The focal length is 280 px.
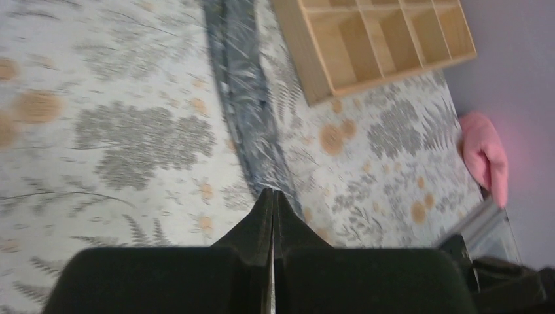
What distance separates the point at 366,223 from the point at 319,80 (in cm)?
22.2

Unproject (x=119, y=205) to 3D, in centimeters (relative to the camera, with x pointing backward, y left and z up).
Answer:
(-26.4, 15.1, -4.3)

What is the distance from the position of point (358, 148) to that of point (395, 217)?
131 millimetres

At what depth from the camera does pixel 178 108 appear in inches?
12.02

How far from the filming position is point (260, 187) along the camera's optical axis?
0.34 meters

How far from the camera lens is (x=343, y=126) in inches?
16.83

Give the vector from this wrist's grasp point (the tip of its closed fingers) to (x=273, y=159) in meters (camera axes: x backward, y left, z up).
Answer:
(-0.205, 0.005, 0.020)

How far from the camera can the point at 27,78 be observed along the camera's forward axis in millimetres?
243

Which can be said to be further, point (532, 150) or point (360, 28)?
point (532, 150)

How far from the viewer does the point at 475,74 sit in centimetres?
62.1

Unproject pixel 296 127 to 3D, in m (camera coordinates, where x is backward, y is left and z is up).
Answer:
(-0.383, -0.024, 0.045)

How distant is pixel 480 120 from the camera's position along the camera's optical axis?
1.967 feet

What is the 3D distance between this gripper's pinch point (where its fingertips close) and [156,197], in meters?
0.18

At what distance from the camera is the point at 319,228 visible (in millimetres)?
377

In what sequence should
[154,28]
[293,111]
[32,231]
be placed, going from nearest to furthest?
[32,231], [154,28], [293,111]

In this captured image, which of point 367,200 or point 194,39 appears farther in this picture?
point 367,200

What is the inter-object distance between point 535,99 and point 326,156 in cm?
48.1

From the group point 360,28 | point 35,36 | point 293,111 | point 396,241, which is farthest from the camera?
point 396,241

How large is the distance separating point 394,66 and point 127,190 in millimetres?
468

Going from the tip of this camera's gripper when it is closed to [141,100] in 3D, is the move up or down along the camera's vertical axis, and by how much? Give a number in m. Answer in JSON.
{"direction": "up", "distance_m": 0.080}

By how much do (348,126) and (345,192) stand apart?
0.336 feet

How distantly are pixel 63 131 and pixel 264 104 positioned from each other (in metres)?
0.20

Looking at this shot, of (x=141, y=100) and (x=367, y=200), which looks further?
(x=367, y=200)

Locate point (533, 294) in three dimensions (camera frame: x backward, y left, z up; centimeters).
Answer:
(-19.6, -17.9, -9.5)

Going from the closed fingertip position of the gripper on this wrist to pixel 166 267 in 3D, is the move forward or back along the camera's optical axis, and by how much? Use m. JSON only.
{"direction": "back", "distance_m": 0.117}

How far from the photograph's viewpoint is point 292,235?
86 millimetres

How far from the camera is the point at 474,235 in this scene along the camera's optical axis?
0.57 meters
